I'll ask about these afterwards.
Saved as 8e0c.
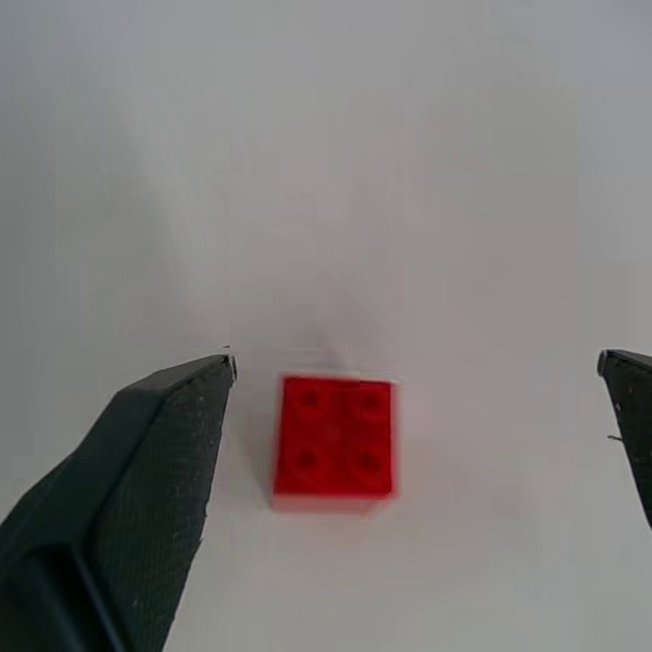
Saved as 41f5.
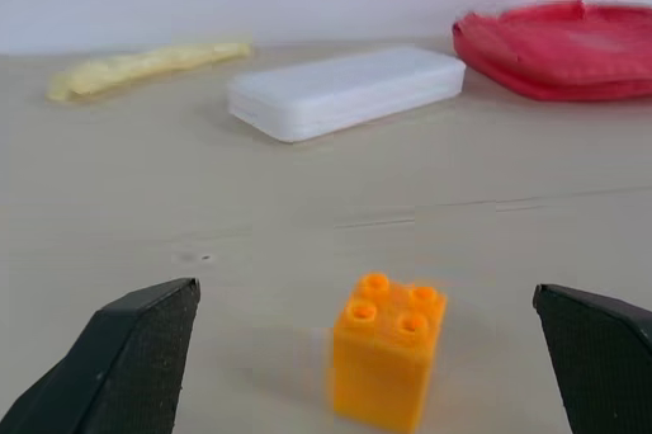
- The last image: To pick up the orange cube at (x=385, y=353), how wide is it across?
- Just about 1.3 inches.
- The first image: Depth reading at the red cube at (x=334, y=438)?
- Somewhere near 5.4 inches.
